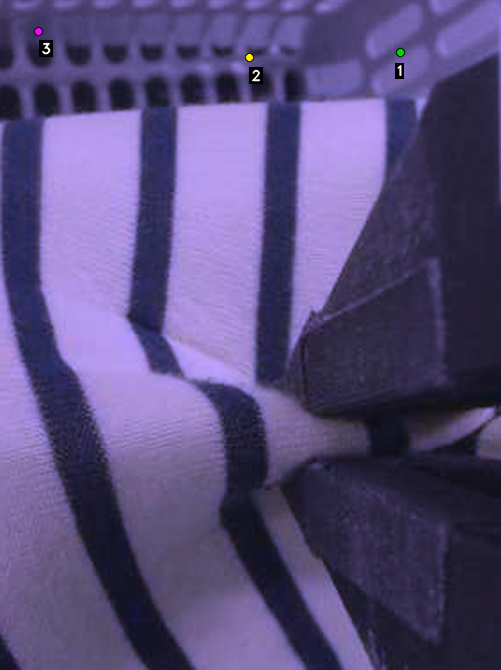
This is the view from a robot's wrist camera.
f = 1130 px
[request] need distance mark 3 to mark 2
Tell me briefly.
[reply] Roughly 8.3 centimetres in a straight line.
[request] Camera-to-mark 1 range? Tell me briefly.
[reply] Maybe 43.0 centimetres.
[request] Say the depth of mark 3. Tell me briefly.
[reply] Around 42.0 centimetres.
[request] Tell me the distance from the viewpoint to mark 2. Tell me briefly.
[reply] Mark 2 sits about 45.1 centimetres away.
